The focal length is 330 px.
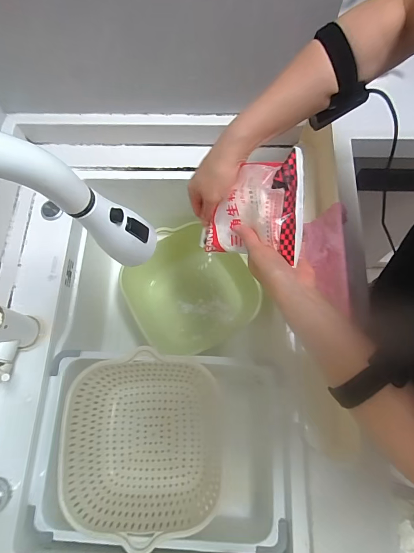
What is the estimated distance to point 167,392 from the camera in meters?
0.572

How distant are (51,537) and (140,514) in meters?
0.117

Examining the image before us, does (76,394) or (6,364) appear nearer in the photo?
(6,364)

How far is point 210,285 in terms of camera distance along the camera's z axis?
2.525 ft

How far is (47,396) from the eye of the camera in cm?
50.1

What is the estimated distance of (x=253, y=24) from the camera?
476mm

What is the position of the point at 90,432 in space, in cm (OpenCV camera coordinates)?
(-18.7, 25.2, 53.3)

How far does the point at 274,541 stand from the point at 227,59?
2.301 feet

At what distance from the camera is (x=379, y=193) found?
0.812m

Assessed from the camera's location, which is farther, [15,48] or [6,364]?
[15,48]

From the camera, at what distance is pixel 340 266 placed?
1.442 feet

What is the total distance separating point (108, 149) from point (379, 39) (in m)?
0.458

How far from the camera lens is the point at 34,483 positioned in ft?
1.527

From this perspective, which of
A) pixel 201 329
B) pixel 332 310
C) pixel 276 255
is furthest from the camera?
pixel 201 329

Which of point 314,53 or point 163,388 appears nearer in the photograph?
point 314,53

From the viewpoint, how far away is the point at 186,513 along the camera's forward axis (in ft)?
1.550

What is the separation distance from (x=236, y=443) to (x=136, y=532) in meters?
0.187

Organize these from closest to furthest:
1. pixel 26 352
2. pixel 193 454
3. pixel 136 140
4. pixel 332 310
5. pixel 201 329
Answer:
pixel 332 310
pixel 26 352
pixel 193 454
pixel 136 140
pixel 201 329

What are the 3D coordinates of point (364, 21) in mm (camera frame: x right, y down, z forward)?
(152, -246, 328)

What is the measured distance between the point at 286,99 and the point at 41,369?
48.4 centimetres

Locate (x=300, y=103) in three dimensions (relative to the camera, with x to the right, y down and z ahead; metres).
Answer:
(0.102, -0.187, 0.369)

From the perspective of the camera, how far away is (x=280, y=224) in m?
0.368

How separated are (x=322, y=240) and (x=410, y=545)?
50.1 cm
